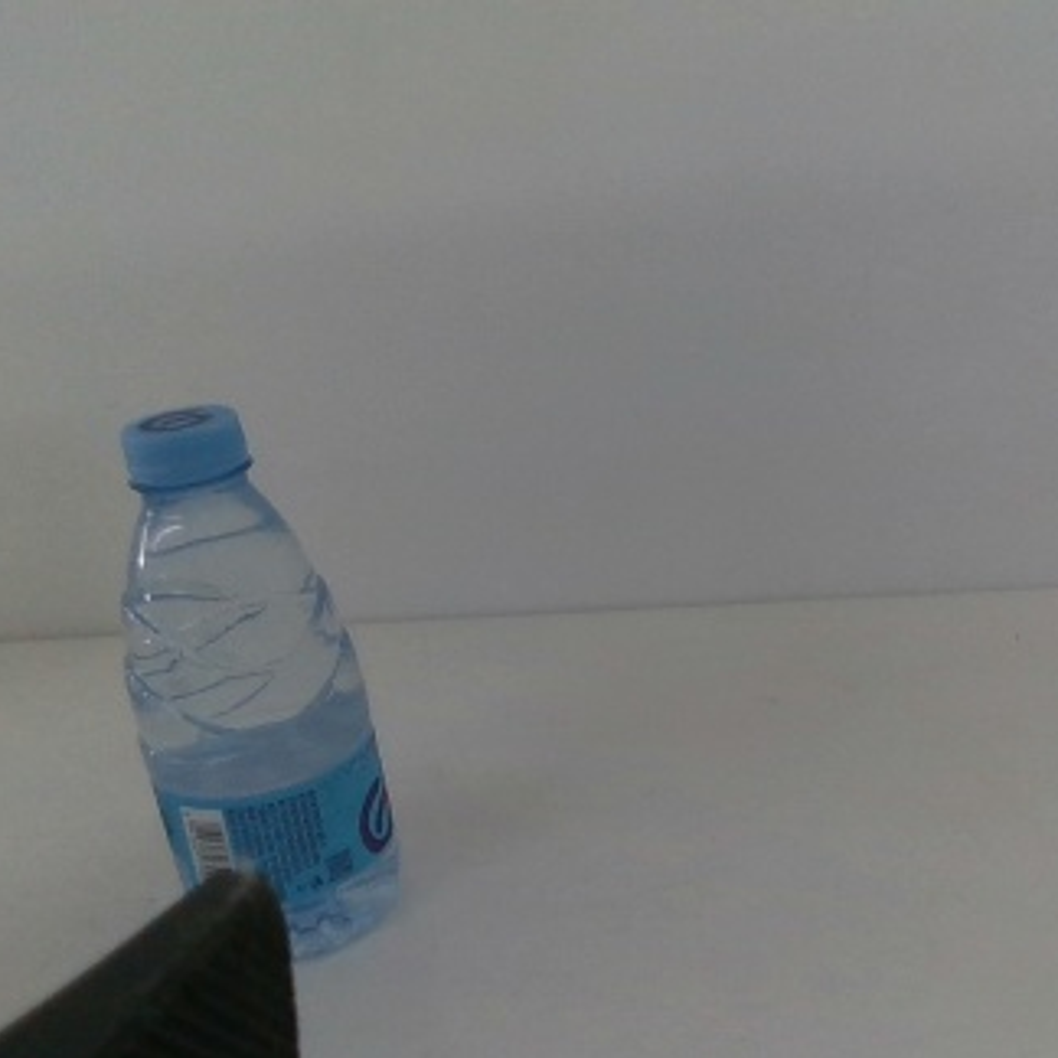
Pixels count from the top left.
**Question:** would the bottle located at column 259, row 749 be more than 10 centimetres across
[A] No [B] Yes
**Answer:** [A] No

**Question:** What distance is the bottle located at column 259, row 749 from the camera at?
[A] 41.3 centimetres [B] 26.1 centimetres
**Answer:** [A] 41.3 centimetres

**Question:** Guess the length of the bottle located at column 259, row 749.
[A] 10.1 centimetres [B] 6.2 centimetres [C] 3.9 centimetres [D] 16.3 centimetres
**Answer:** [D] 16.3 centimetres

